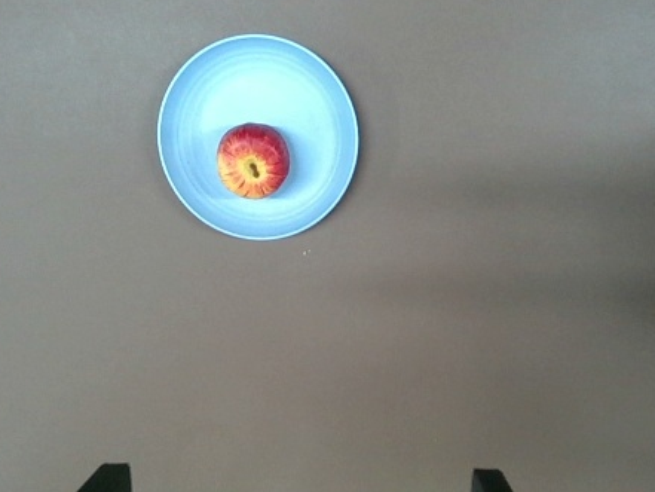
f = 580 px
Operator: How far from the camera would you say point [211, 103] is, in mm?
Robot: 593
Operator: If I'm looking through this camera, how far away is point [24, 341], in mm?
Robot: 665
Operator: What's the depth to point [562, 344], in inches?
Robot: 25.6
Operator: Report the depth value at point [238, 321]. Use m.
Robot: 0.653
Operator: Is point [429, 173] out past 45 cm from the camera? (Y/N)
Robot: Y
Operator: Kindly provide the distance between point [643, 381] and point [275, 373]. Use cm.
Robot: 43.5
